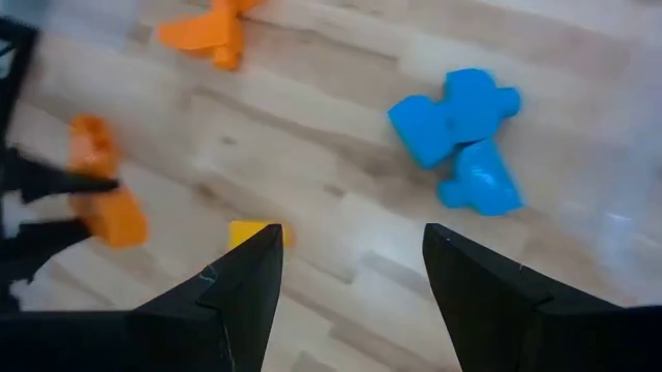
Does a leftward nudge carry the blue block at 481,189 away from the centre or toward the centre of the image?
=> Toward the centre.
If the image's left-right axis were reversed, which side of the small yellow block at 238,231 would the blue block at 481,189 be on: right or left?
=> Left.
If this image were mirrored left-to-right, would the orange block at 109,211 then be to the left or right of the small yellow block at 238,231?
=> Right.
